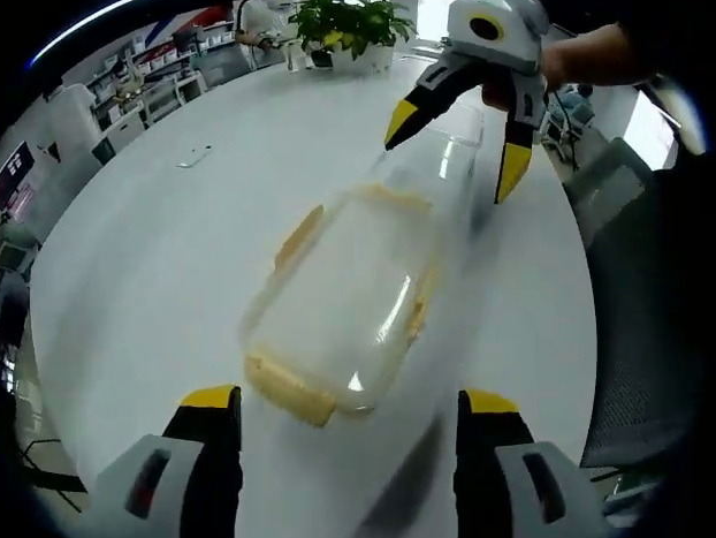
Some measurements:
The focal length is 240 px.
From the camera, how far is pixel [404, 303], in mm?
Somewhere near 172 mm.

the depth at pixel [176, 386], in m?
Roughly 0.129 m.

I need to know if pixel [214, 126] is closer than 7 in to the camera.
no

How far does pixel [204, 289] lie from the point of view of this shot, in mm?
Maybe 175 mm.

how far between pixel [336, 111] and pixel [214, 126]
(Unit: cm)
About 26.1 cm.

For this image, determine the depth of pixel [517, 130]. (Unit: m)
0.132 m.

